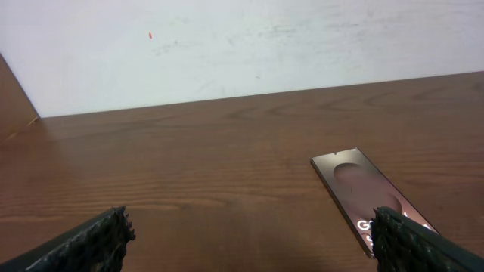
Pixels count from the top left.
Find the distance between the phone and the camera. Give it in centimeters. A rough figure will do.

About 30 centimeters

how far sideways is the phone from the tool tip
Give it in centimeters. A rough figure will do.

15 centimeters to the right

